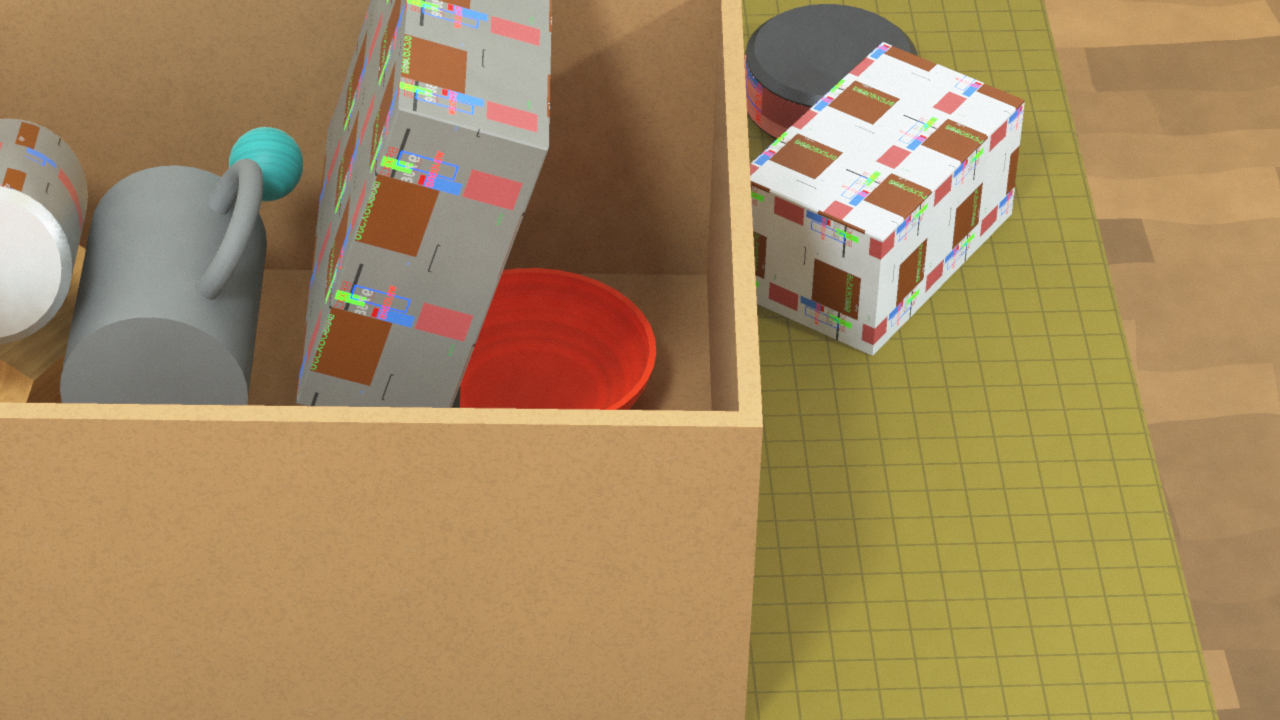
What's the distance from my viewpoint to the mug at pixel (169, 290)?
(a) 148 cm
(b) 273 cm
Answer:
a
Range to the point at (290, 390)?
(a) 342 cm
(b) 165 cm
Answer:
b
How far away does the point at (112, 486) sit from the point where this was shot?
(a) 68 cm
(b) 140 cm
Answer:
b
Guess how far the box at pixel (881, 195) is from the lens.
(a) 86 cm
(b) 23 cm
(c) 165 cm
(d) 45 cm
Answer:
c
what is distance of the ball at pixel (271, 159) to the camera
(a) 280 cm
(b) 85 cm
(c) 47 cm
(d) 155 cm
Answer:
d
At what distance from the camera does the point at (302, 497) appear?
(a) 79 cm
(b) 141 cm
Answer:
b
camera to the point at (955, 361) distance pls
(a) 168 cm
(b) 324 cm
(c) 87 cm
(d) 45 cm
Answer:
a
Where along the depth axis is the point at (410, 645), counting from the camera?
(a) 146 cm
(b) 90 cm
Answer:
a
